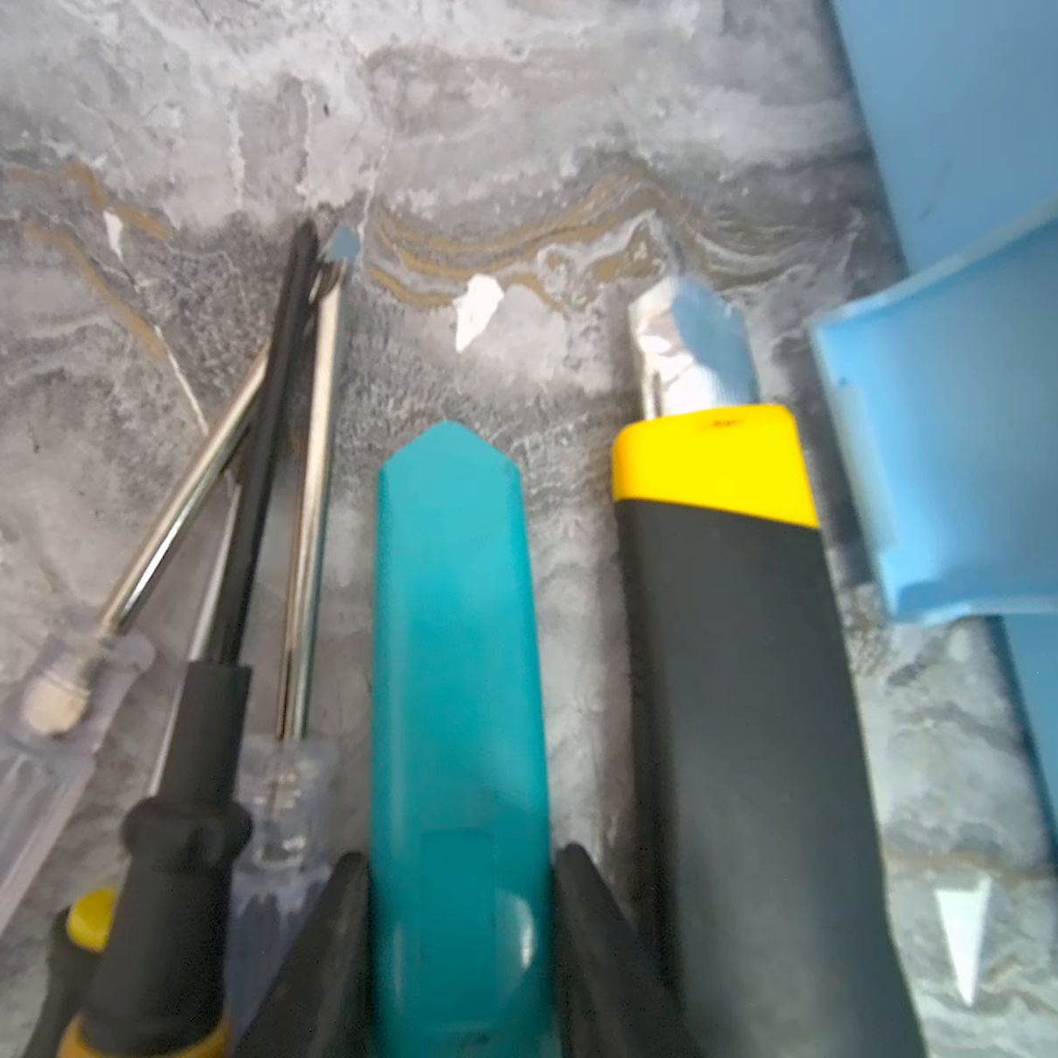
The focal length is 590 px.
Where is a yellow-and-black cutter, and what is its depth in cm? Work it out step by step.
Location: (762, 912)
Edge pixels: (634, 699), (846, 658)
Size in pixels = sqrt((846 - 634)**2 + (699 - 658)**2) = 216 px
True size ~ 3.3 cm
Depth = focal length * true size / size in pixels = 590 * 3.3 / 216 = 9.0 cm
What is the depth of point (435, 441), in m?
0.095
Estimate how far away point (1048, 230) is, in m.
0.071
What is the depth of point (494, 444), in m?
0.102
